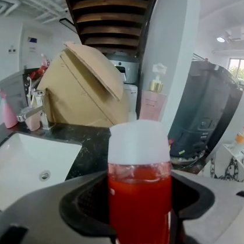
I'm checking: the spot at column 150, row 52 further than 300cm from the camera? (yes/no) No
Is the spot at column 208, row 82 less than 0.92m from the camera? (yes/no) Yes
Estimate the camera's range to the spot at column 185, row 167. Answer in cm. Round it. 72cm
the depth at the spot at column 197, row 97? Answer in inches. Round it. 21in
